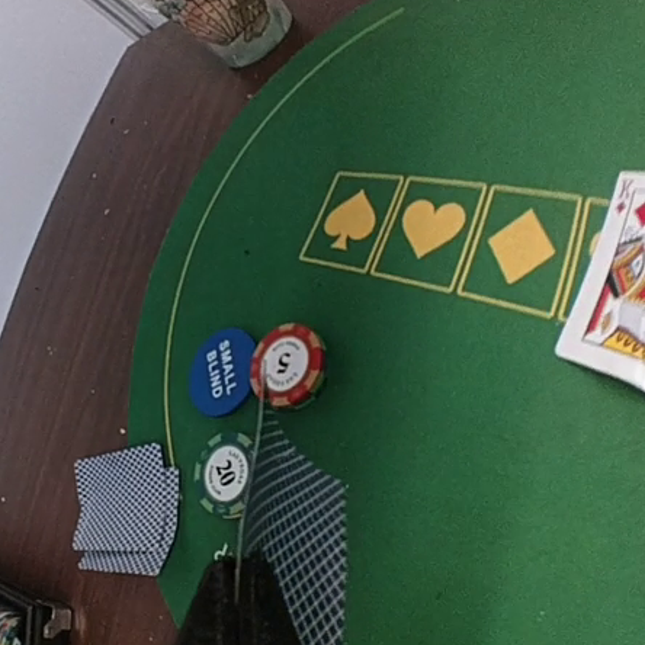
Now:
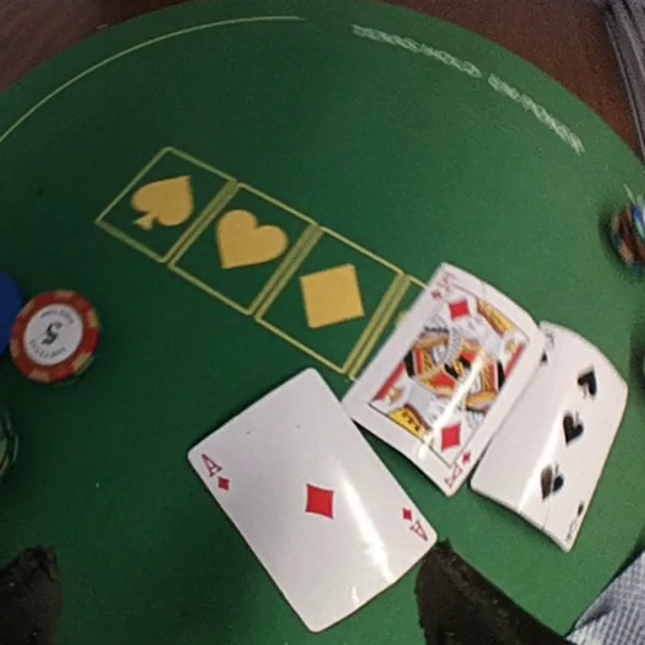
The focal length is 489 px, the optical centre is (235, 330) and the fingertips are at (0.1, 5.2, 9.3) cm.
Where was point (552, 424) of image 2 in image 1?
out of view
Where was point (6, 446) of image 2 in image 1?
[260, 468]
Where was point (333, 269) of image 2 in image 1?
[515, 221]
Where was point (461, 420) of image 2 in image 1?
out of view
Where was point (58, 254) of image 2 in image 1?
[276, 297]
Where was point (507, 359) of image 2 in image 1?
out of view
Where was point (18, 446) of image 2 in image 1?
[271, 466]
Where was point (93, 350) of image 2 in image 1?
[321, 367]
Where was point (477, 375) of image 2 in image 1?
out of view
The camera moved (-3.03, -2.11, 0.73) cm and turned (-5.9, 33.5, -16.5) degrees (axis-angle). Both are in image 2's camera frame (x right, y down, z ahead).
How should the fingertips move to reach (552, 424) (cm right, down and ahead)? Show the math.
Match in image 1: out of view, so can't triangulate
Depth by eye ~ 17.0 cm
Right of the camera ~ 13.1 cm
Down from the camera ~ 3.9 cm
Offset = (right, down, depth) - fingertips = (13.1, 3.9, 17.0) - (0.1, 5.2, 9.3) = (13.0, -1.3, 7.7) cm
Is that point where the fingertips would close? no
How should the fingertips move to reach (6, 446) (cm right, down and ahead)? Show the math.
Match in image 1: (260, 468)
Lens distortion: too large to triangulate
Depth by eye ~ 17.4 cm
Right of the camera ~ -9.0 cm
Down from the camera ~ 4.6 cm
Offset = (right, down, depth) - fingertips = (-9.0, 4.6, 17.4) - (0.1, 5.2, 9.3) = (-9.1, -0.6, 8.1) cm
Is that point where the fingertips would close? no
